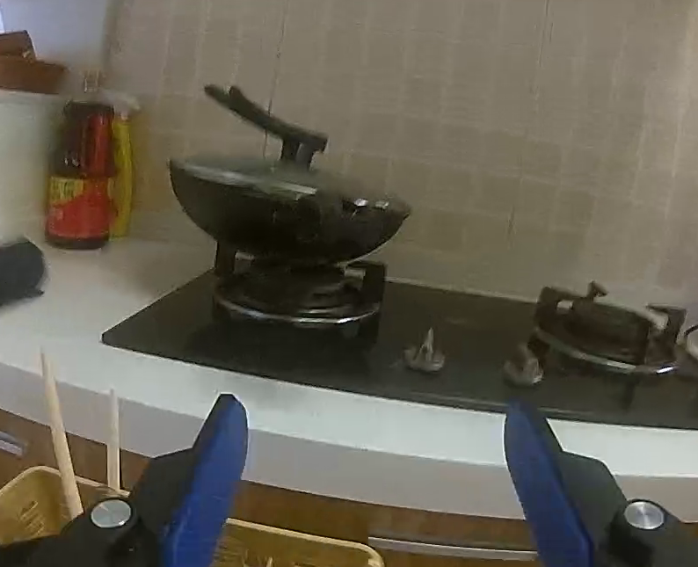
[INFO] lidded wok (x, y): (x=287, y=213)
[INFO] pixel of the sauce bottle: (x=80, y=182)
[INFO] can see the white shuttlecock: No
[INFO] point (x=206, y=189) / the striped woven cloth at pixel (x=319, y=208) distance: No striped woven cloth visible
